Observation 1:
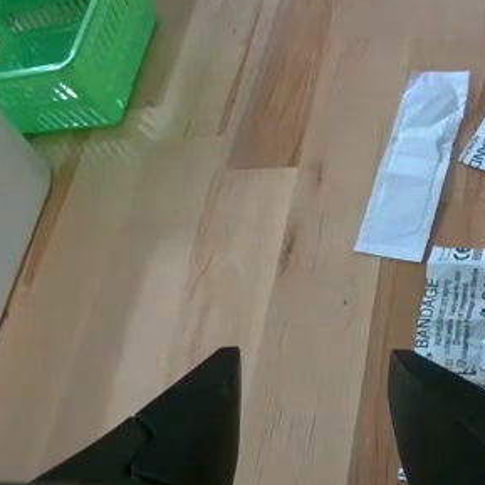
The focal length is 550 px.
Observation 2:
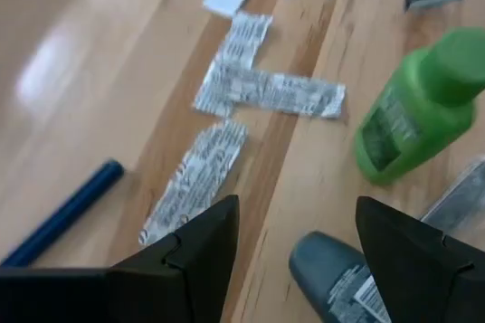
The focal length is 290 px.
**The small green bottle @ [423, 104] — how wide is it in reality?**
37 mm.

